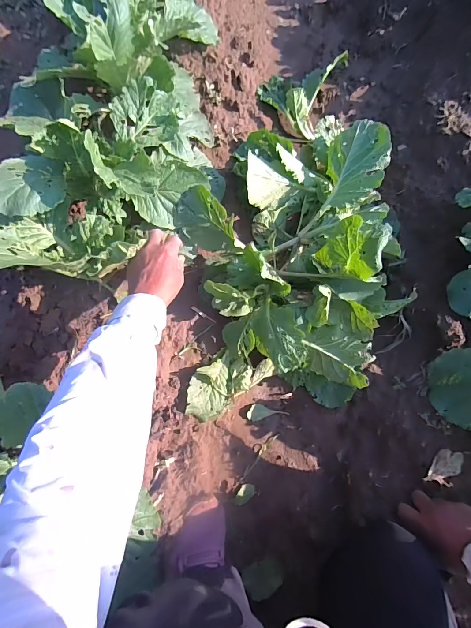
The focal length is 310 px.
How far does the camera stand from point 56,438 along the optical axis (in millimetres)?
268

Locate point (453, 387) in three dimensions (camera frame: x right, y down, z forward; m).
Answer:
(0.335, 0.114, 0.482)

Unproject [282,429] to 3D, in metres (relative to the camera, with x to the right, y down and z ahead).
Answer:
(0.086, 0.210, 0.572)

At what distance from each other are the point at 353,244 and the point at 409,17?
573mm

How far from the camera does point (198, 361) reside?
54.5cm

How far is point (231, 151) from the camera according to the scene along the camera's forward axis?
1.943ft

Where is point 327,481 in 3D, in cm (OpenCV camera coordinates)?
(15.9, 29.1, 54.4)

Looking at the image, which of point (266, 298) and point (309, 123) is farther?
point (309, 123)

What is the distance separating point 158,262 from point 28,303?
0.233 meters

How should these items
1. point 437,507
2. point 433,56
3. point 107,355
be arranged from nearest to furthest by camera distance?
point 107,355, point 437,507, point 433,56

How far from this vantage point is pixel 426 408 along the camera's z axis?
504 mm

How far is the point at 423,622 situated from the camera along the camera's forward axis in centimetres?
36.6

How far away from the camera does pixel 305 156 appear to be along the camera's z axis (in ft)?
1.942

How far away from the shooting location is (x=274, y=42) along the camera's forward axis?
2.200 feet

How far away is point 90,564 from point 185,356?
33.5cm

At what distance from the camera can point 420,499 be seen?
478mm

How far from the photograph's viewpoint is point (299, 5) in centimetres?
68.5

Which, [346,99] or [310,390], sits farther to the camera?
[346,99]

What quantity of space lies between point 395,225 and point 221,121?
0.382 m

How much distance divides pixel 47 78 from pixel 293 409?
2.172 feet

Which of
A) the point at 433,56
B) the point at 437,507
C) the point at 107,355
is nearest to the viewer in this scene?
the point at 107,355

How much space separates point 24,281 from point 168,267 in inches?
10.24

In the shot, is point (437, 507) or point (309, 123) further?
point (309, 123)
